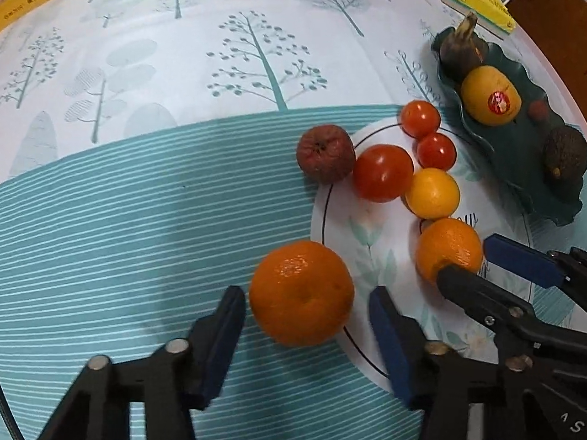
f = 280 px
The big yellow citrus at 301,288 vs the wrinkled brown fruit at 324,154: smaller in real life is the wrinkled brown fruit.
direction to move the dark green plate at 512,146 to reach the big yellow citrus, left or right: left
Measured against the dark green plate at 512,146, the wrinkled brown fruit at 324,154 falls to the left in the image.
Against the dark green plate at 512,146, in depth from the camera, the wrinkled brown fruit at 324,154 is closer.
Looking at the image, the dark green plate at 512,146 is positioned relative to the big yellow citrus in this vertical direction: up.
